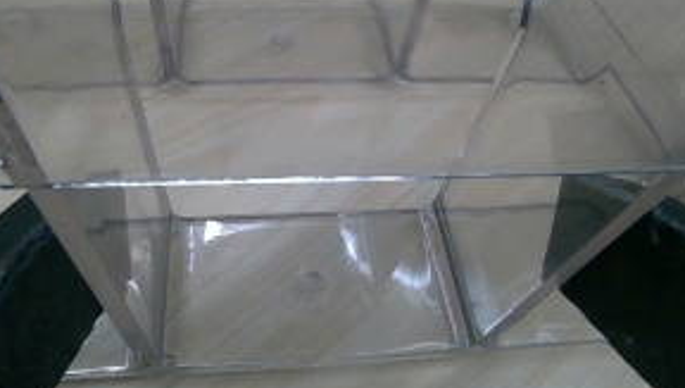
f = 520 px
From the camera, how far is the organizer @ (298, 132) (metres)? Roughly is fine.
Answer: 0.17
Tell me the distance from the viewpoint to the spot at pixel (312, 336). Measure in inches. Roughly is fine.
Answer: 5
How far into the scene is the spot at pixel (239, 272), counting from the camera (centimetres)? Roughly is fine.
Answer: 14
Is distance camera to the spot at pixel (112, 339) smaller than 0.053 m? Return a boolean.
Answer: False
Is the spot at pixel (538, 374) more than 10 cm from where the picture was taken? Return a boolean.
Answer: True
